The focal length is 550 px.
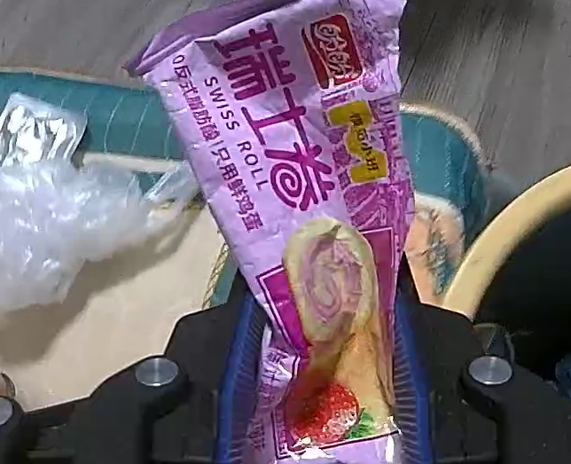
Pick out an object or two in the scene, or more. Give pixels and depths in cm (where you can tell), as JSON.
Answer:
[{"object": "crumpled clear bag", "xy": [48, 220]}, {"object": "purple snack wrapper", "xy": [305, 198], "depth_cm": 11.0}, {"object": "foil pack", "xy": [30, 136], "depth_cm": 28.9}]

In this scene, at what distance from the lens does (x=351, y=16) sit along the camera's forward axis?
0.101 meters

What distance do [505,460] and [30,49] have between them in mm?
742

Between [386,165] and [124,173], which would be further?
[124,173]

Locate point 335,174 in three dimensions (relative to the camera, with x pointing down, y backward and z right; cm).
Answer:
(-1.2, -11.0, 1.0)

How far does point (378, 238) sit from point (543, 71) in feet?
1.941

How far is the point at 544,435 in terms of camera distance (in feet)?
0.216

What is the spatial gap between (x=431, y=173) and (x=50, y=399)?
232 millimetres

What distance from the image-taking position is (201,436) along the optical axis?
2.85 inches

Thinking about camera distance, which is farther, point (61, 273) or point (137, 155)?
point (137, 155)

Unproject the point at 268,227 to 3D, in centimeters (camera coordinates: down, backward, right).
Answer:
(-0.1, -10.9, -0.3)

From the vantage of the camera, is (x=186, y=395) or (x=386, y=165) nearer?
(x=186, y=395)

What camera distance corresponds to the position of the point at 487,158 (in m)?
0.549

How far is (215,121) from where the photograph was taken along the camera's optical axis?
109mm

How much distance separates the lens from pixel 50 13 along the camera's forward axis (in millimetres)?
670

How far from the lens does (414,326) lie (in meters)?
0.094

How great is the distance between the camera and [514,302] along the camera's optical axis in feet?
1.227

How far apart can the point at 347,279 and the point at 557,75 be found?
0.601 metres
